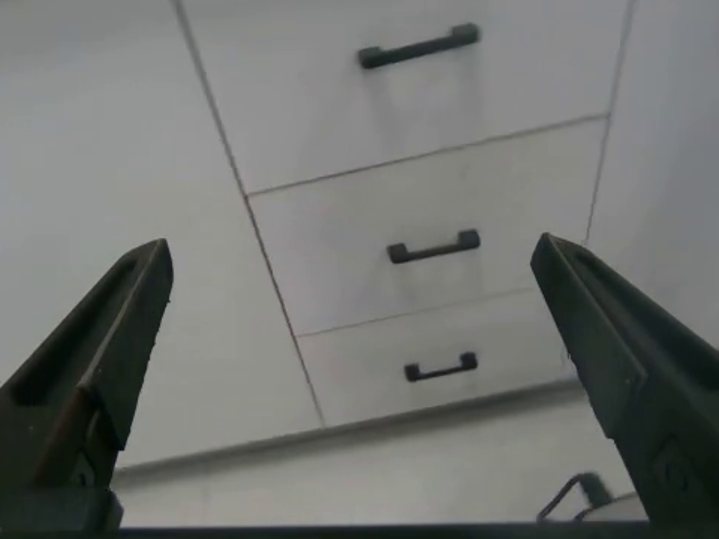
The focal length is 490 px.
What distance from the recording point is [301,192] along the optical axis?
0.484 m

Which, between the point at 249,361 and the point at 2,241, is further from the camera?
the point at 249,361

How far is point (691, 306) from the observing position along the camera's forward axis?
2.427 feet

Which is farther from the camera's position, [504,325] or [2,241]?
[504,325]

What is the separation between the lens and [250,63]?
39.9 centimetres

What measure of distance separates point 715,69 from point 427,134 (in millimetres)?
282

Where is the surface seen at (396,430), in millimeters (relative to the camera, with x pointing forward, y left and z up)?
(858, -62, -283)

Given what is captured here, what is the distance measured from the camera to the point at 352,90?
16.94 inches

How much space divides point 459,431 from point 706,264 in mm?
442

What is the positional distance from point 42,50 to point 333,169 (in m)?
0.262

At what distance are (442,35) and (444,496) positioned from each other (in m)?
0.658

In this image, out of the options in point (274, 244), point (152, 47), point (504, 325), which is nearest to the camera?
point (152, 47)

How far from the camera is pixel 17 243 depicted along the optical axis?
18.01 inches

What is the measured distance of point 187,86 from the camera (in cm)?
40.0

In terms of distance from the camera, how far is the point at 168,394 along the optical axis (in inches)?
25.38

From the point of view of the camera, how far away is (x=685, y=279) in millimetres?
694

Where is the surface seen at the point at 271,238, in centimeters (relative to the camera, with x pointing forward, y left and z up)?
(51.2, 9.4, 3.3)
